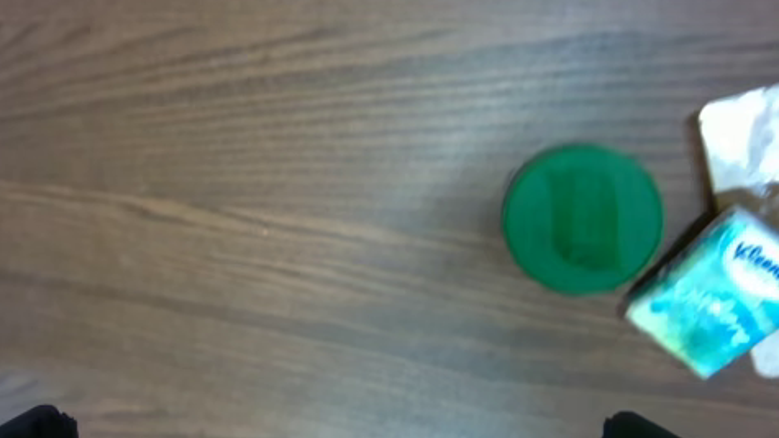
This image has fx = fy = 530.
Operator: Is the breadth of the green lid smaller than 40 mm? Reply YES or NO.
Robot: NO.
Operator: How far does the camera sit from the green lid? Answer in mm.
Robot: 226
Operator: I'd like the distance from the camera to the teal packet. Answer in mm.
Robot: 255
